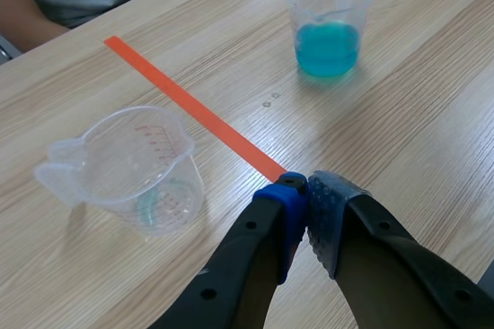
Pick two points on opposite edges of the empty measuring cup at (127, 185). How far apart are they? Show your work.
Actual size ≈ 10.8 cm
Endpoints: (96, 124), (153, 236)
Size in the image = √((153 − 96)² + (236 − 124)²) = 126 px
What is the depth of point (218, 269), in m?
0.064
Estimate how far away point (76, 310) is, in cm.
29.1
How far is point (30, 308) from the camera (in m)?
0.294
